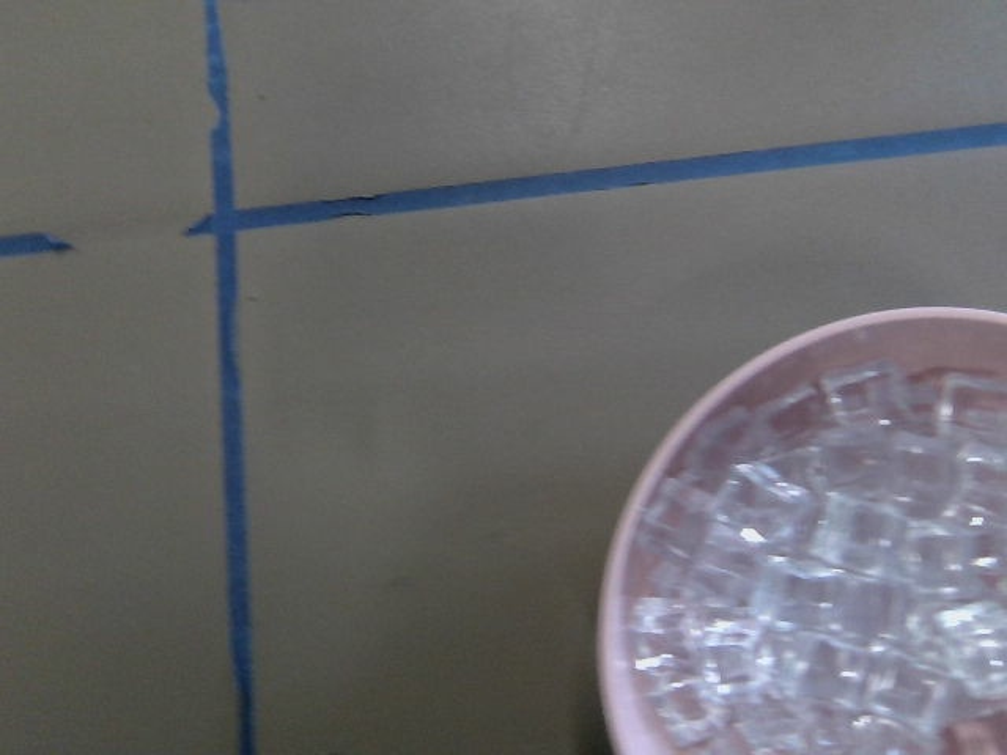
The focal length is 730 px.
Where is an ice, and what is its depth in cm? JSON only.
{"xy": [858, 535], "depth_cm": 25.6}
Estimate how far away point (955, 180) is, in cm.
32.0
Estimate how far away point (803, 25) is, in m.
0.330
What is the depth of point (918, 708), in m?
0.254
